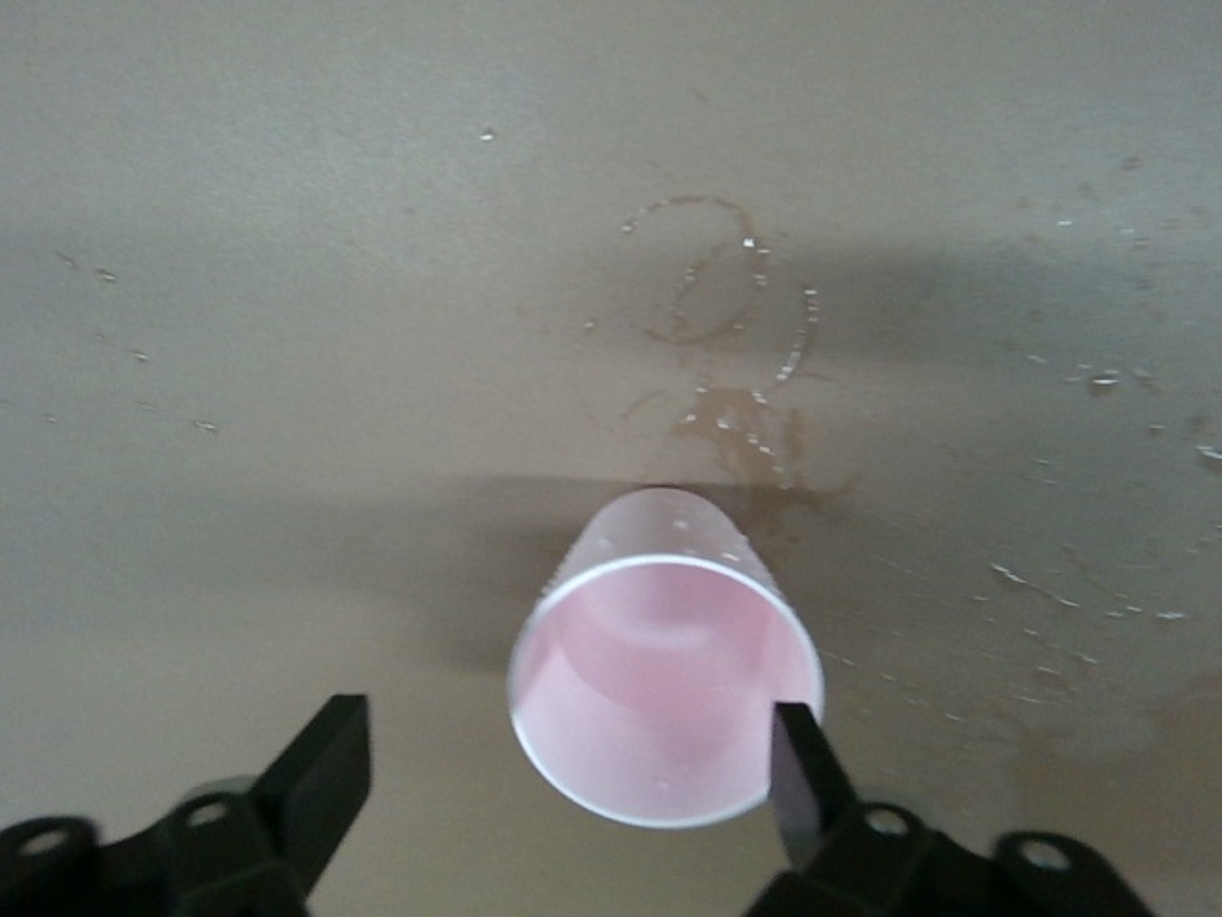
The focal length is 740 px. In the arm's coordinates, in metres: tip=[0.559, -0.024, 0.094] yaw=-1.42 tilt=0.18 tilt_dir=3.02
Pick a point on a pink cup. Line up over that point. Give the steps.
Pink cup: pixel (608, 725)
Going straight down, the gripper lands at: (600, 571)
Error right in the image ≈ 0.005 m
Error up in the image ≈ -0.027 m
Image right, in the arm's axes = (cos(yaw), sin(yaw)) = (cos(-1.42), sin(-1.42)) = (0.150, -0.989)
Image up, in the arm's axes = (-sin(yaw), cos(yaw)) = (0.989, 0.150)
Move = error right × image right + error up × image up = 0.005 × (0.150, -0.989) + (-0.027) × (0.989, 0.150) = (-0.026, -0.009) m
New position = tip + move = (0.559, -0.024) + (-0.026, -0.009) = (0.533, -0.033) m
Length of the move = √((-0.026)² + (-0.009)²) = 0.028 m
Already lined up (within 0.02 m)? 0.028 ≥ 0.02, so no
